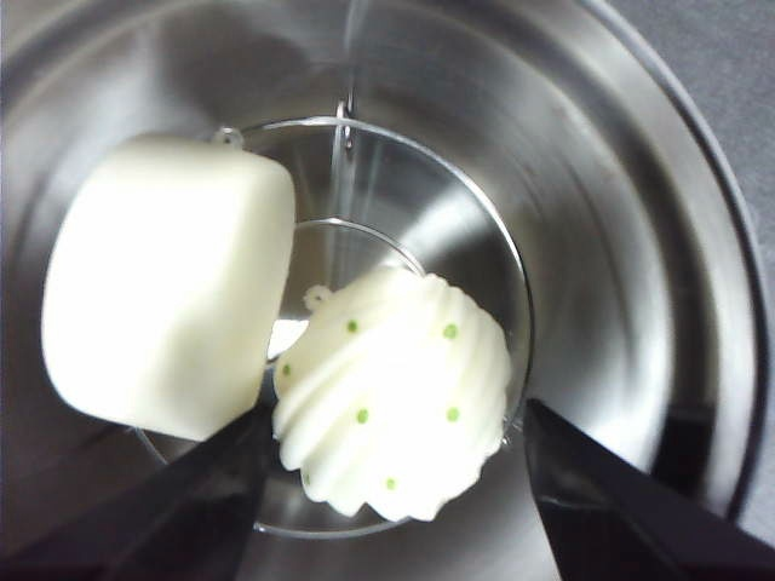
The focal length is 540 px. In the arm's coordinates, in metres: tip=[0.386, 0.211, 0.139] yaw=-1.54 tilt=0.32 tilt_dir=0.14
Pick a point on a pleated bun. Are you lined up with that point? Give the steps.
Pleated bun: pixel (394, 424)
Going straight down, the gripper lands at: (401, 419)
Offset right in the image ~ -0.001 m
Offset up in the image ~ 0.003 m
Image right, in the arm's axes = (cos(yaw), sin(yaw)) = (cos(-1.54), sin(-1.54)) = (0.031, -1.000)
Image up, in the arm's axes = (-sin(yaw), cos(yaw)) = (1.000, 0.031)
Move = offset right * image right + offset up * image up = -0.001 * (0.031, -1.000) + 0.003 * (1.000, 0.031) = (0.003, 0.001) m
New position = tip + move = (0.386, 0.211) + (0.003, 0.001) = (0.389, 0.212) m
Distance to move = sqrt(0.003**2 + 0.001**2) = 0.003 m
Lined up (within 0.02 m)? 0.003 < 0.02, so yes
